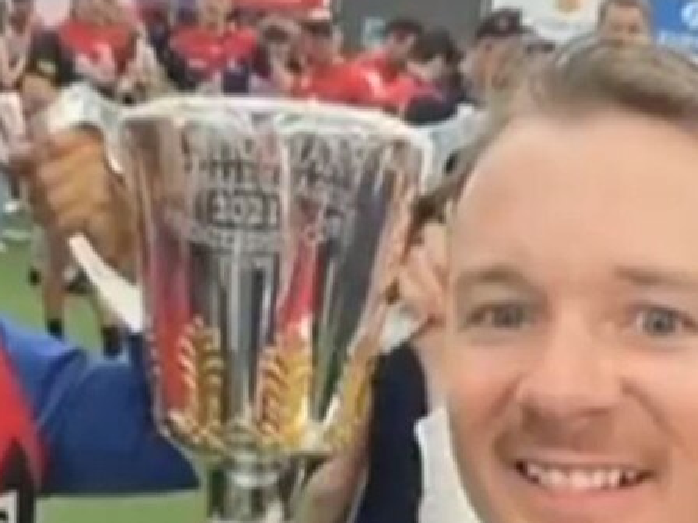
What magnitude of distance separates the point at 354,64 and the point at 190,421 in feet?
29.8

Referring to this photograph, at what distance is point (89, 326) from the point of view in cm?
855

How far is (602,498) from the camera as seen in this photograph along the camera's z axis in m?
0.98

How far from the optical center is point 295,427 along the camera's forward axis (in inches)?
58.7

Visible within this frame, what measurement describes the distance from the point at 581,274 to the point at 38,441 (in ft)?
2.80

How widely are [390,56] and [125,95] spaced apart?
2240 millimetres

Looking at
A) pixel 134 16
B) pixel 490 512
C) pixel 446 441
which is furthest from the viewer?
pixel 134 16

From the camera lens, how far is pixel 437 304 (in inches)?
66.5

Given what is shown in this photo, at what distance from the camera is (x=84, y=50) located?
10110 mm

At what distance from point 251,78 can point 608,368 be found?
10.3 metres

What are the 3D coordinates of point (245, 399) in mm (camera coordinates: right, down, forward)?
(-65, 87, 1480)

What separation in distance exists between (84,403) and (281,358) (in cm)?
29

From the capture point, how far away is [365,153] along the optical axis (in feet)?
4.70

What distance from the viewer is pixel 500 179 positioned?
3.31ft

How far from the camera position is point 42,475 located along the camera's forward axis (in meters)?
1.77

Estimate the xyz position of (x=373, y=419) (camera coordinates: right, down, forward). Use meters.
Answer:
(0.02, 0.12, 1.76)

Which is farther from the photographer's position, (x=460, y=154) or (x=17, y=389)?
(x=17, y=389)

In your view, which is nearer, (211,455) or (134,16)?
(211,455)

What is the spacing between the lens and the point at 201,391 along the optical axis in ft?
4.87

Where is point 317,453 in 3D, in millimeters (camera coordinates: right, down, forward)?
(-21, 125, 1517)

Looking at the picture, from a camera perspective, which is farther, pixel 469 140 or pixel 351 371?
pixel 351 371

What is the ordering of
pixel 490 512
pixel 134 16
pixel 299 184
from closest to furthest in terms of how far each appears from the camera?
pixel 490 512 < pixel 299 184 < pixel 134 16

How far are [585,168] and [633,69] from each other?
0.06 meters
